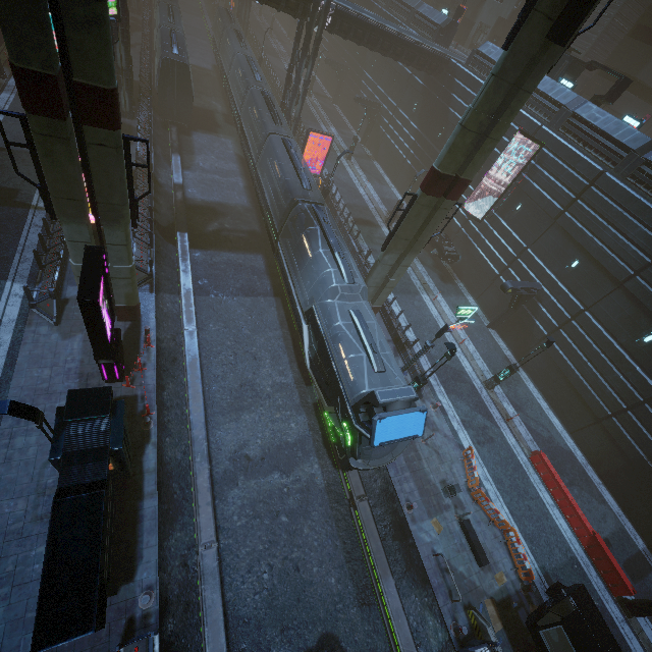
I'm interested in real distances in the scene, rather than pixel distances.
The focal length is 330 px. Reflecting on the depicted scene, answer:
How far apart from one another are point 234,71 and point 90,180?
101 ft

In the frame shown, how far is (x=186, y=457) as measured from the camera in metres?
14.1

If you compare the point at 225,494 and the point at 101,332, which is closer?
the point at 101,332

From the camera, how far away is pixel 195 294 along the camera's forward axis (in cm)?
1973

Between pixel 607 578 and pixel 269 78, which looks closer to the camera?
pixel 607 578

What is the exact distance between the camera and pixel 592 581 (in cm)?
1609

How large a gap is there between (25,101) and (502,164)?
93.8 feet

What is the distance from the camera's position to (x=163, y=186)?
24.5m

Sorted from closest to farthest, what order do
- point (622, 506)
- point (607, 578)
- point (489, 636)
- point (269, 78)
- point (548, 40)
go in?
point (548, 40) < point (489, 636) < point (607, 578) < point (622, 506) < point (269, 78)

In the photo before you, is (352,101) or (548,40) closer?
(548,40)

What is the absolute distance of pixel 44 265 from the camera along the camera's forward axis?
52.1ft

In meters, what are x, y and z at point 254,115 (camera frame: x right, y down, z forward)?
(-6.18, -18.10, 28.05)

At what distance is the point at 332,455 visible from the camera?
1655cm

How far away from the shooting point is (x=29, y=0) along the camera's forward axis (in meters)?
7.23

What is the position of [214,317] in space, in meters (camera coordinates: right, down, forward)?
(-6.58, -0.51, 19.23)

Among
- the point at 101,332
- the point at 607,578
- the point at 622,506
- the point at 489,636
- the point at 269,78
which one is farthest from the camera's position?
the point at 269,78

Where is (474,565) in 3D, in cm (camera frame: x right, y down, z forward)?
(662, 1072, 1457)

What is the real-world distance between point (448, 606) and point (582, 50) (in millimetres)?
44821

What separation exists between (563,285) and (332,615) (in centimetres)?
2321

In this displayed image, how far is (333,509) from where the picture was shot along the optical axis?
15.0m

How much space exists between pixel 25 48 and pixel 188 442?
13.7 m

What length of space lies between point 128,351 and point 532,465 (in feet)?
75.1

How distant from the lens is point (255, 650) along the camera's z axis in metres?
11.3
